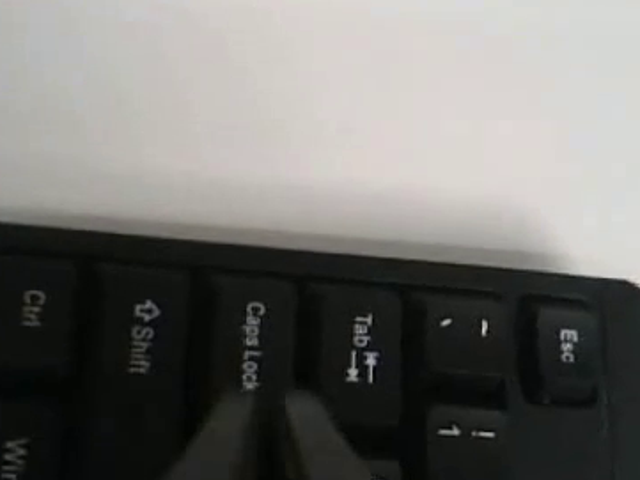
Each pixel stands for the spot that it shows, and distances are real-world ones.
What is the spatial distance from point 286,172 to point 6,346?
2.65 inches

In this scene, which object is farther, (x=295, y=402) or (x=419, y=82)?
(x=419, y=82)

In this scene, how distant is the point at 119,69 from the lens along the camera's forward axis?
0.582 ft

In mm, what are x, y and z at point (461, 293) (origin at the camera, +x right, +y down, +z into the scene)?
(26, 10, 160)

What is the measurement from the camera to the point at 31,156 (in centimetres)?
16.8

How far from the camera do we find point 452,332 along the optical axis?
6.14 inches

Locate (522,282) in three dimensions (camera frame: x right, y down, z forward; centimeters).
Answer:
(3.7, 0.8, 16.5)

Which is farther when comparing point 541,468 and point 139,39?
point 139,39

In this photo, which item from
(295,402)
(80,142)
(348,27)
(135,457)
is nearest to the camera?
(295,402)

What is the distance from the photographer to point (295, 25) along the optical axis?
0.190 m

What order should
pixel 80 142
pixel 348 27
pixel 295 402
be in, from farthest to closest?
pixel 348 27 → pixel 80 142 → pixel 295 402

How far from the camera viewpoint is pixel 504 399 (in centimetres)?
15.6

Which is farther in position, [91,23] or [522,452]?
[91,23]

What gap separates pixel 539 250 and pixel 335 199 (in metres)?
0.044

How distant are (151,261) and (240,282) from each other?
0.052 feet

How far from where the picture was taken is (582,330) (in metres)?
0.162

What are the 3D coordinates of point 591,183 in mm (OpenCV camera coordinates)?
(58, -12, 195)

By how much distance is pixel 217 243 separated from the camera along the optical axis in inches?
6.15

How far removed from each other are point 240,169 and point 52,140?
0.038 metres

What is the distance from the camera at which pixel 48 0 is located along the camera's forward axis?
178 millimetres

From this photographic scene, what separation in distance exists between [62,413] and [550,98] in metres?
0.125

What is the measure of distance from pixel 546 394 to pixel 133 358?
73mm

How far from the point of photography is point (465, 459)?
0.150m
